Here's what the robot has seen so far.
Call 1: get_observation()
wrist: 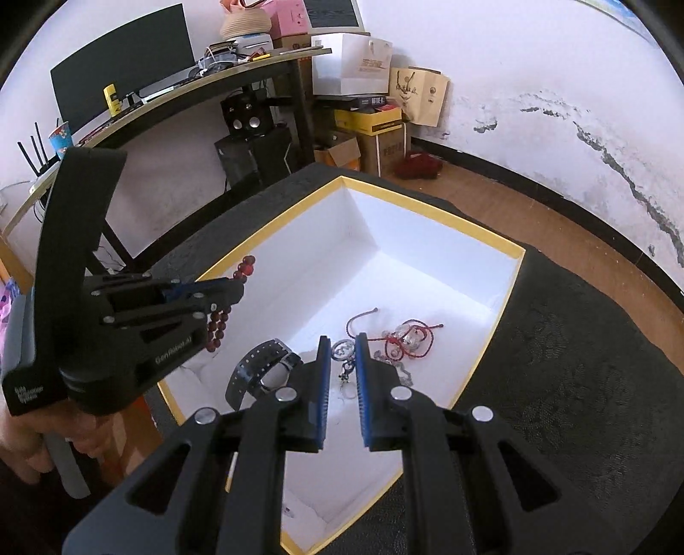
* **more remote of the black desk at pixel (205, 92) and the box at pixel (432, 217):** the black desk
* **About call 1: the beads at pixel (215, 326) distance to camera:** 7.0 inches
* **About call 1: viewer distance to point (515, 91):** 32.9 inches
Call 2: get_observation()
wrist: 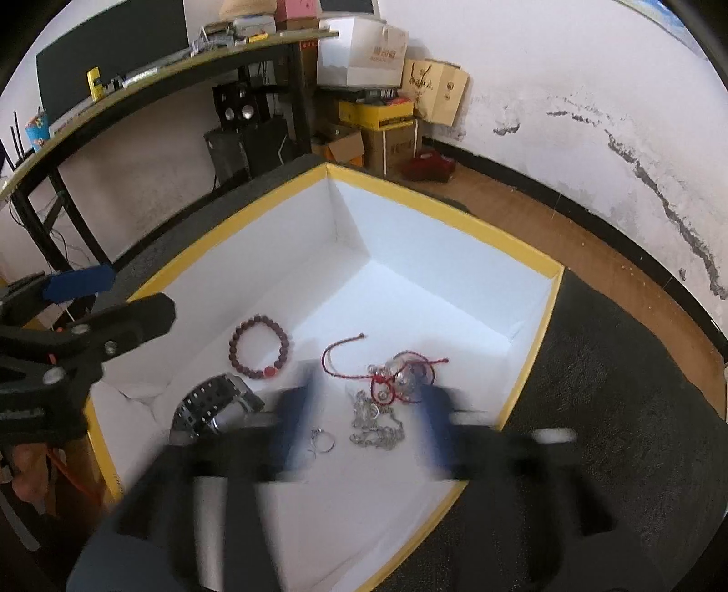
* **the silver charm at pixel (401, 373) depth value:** 9.0 inches
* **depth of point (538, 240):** 39.9 inches
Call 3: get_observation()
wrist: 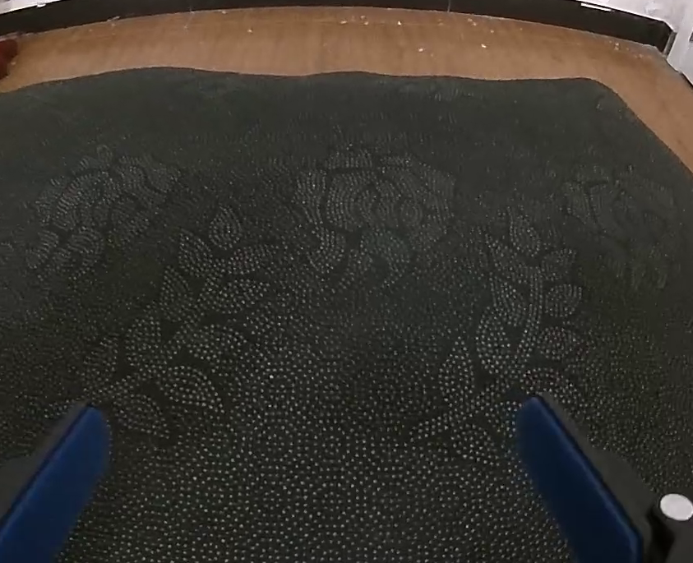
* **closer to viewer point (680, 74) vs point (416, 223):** point (416, 223)
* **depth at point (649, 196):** 11.5 inches
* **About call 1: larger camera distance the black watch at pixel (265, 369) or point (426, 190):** point (426, 190)
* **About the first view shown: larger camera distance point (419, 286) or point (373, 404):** point (419, 286)
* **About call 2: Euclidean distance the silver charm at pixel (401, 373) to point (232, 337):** 6.6 inches
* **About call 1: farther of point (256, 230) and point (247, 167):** point (247, 167)
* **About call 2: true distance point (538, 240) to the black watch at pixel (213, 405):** 49.0 inches
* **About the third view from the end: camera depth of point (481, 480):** 1.8 inches
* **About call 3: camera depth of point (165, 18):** 51.5 inches
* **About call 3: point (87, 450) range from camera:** 3.8 inches
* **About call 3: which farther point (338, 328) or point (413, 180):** point (413, 180)
